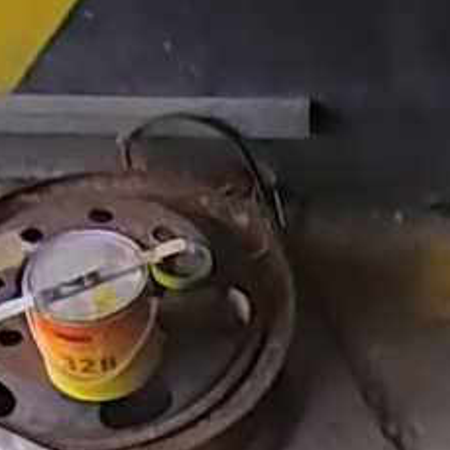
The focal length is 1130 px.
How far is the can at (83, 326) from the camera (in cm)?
140.3
